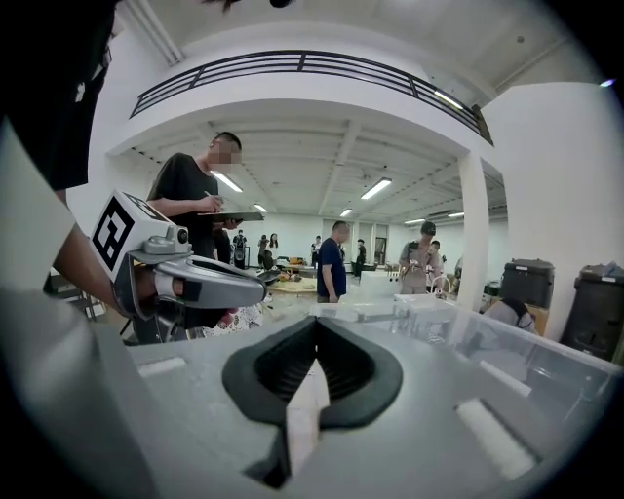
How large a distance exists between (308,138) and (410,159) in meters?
1.731

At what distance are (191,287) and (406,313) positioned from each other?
495mm

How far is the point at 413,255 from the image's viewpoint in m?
1.819

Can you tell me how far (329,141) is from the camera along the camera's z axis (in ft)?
6.367

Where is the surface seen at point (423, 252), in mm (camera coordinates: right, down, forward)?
(1473, 94, 1746)

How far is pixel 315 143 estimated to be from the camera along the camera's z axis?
6.603ft

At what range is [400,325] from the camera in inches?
14.80

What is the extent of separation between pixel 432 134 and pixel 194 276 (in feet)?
7.016

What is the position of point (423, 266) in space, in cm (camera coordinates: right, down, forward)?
(150.1, 28.5, 176.9)

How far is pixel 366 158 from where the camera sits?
7.385ft

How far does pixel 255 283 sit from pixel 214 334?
904 mm

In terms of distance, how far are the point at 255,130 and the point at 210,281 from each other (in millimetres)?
2406

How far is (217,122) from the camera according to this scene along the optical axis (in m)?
1.411

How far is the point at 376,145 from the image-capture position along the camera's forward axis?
1.880 m

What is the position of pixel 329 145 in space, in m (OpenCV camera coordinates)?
(0.212, -1.568, 2.037)

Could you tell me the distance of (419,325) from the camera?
14.96 inches

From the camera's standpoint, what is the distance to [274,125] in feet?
5.279
